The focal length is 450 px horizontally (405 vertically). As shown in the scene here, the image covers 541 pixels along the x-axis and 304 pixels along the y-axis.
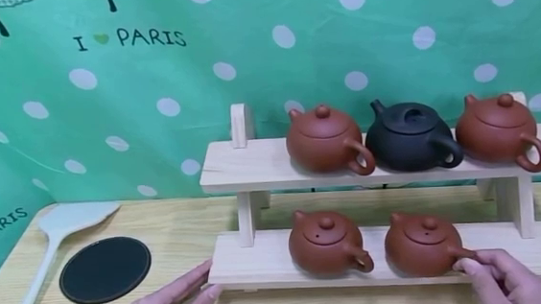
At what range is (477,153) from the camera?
440 millimetres

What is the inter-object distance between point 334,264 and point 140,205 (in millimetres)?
341

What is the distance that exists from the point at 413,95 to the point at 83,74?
378 mm

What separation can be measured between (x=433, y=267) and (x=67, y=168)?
0.50 m

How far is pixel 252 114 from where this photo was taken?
23.39 inches

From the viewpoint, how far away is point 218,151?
1.730 feet

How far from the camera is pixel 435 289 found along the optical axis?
0.47 meters

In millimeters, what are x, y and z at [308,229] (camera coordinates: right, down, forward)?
(39, 88, 451)

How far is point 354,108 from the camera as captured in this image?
546 millimetres

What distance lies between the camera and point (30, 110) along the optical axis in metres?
0.58

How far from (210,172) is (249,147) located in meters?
0.06

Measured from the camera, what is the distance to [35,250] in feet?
2.04

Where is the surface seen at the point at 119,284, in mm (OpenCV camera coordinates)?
(-183, 178, 551)

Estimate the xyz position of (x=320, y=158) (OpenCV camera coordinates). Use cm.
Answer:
(5.1, 0.7, 45.5)

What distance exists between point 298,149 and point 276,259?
13.9 centimetres

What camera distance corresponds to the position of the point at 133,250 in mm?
594

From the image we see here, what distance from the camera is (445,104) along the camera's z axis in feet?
1.79
